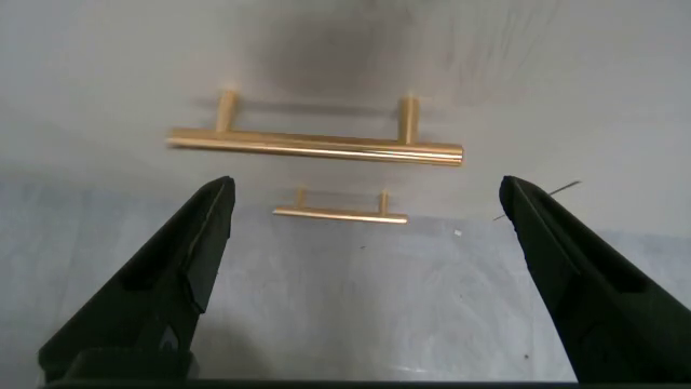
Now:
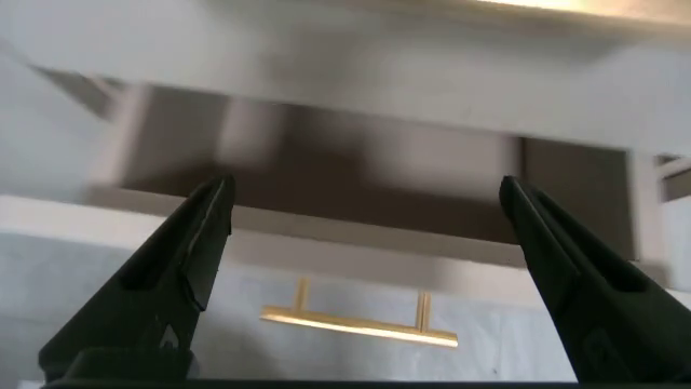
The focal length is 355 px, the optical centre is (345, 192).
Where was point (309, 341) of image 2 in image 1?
[301, 331]
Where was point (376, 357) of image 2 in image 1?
[382, 345]
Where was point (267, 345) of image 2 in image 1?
[253, 337]
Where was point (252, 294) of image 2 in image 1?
[233, 280]
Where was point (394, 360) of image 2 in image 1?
[403, 347]
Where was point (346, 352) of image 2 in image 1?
[345, 342]
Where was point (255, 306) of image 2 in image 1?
[237, 293]
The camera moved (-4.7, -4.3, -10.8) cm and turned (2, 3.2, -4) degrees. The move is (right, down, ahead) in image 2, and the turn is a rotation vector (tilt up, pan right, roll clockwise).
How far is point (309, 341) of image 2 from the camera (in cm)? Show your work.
In image 1: (301, 331)
Lens distortion: small
With the camera's turn undone = (301, 331) rotated by (-2, -3.2, 4) degrees = (270, 343)
Shift in x = 270 - 309 = -39 px
Pixels from centre = 270 - 345 = -75 px
Depth = (focal length * move right - pixels from centre * move ahead) / shift = (355 * (-4.7) - (-75) * (-10.8)) / (-39) = (-1668.5 - 810) / (-39) = -2478.5 / (-39) = 63.6 cm
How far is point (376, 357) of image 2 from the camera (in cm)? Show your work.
In image 1: (382, 345)
Lens distortion: small
With the camera's turn undone = (382, 345) rotated by (-2, -3.2, 4) degrees = (351, 361)
Shift in x = 351 - 376 = -25 px
Pixels from centre = 351 - 345 = 6 px
Depth = (focal length * move right - pixels from centre * move ahead) / shift = (355 * (-4.7) - 6 * (-10.8)) / (-25) = (-1668.5 - (-64.8)) / (-25) = -1603.7 / (-25) = 64.1 cm
